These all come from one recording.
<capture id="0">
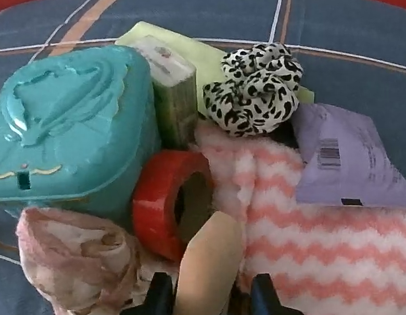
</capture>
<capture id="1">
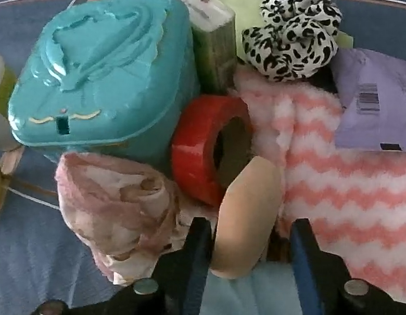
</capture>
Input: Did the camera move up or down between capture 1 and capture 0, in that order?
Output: up
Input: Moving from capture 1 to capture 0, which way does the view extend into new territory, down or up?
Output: up
